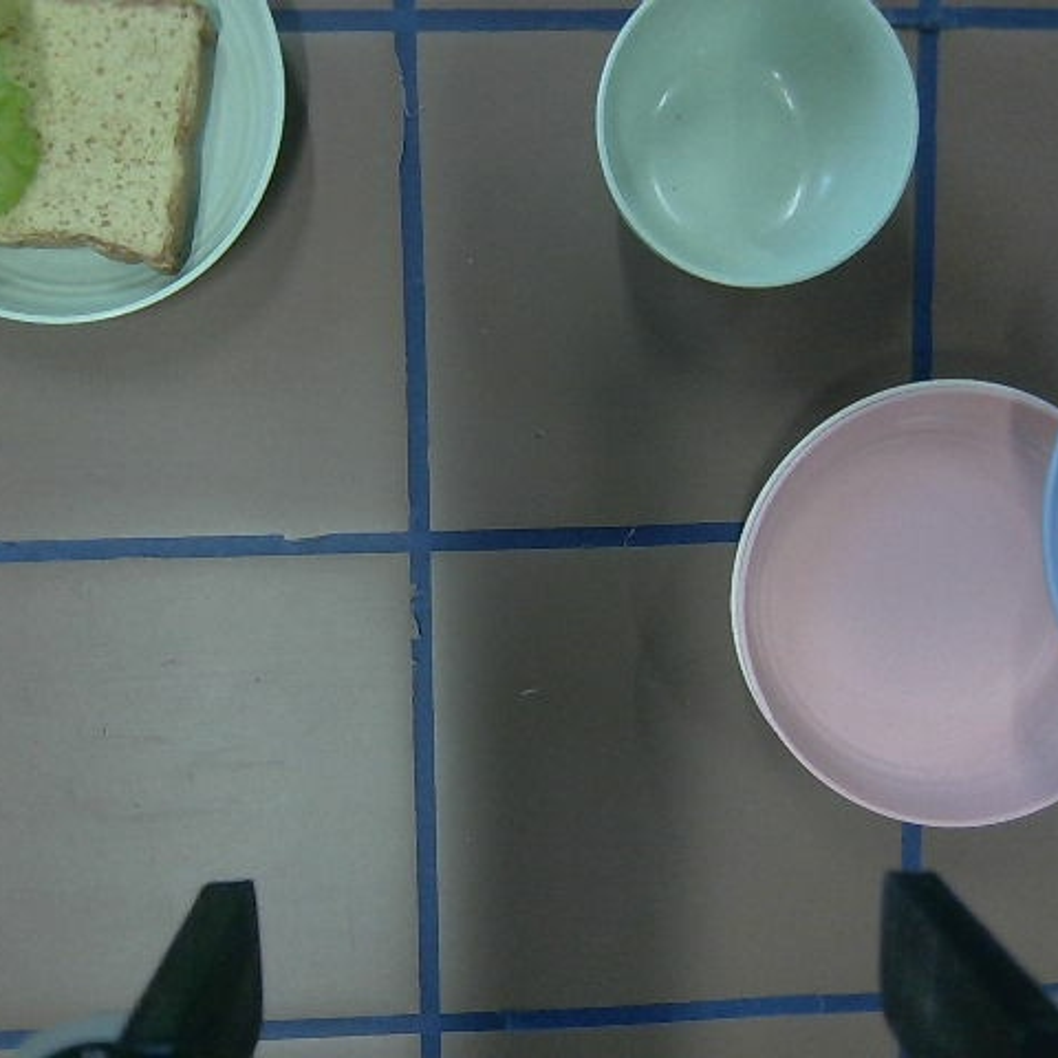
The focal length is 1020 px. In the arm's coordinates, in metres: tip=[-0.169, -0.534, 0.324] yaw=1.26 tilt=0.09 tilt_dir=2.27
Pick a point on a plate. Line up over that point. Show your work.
Plate: pixel (907, 660)
Going straight down, the gripper lands at: (482, 629)
Error right in the image: about 0.206 m
Error up in the image: about -0.019 m
Image right, in the arm's axes = (cos(yaw), sin(yaw)) = (cos(1.26), sin(1.26)) = (0.306, 0.952)
Image up, in the arm's axes = (-sin(yaw), cos(yaw)) = (-0.952, 0.306)
Move = error right * image right + error up * image up = 0.206 * (0.306, 0.952) + (-0.019) * (-0.952, 0.306) = (0.081, 0.190) m
Goal = tip + move = (-0.169, -0.534) + (0.081, 0.190) = (-0.088, -0.344) m
Distance to move = sqrt(0.081^2 + 0.190^2) = 0.207 m
Lined up to begin with (within 0.02 m)? 0.207 >= 0.02, so no
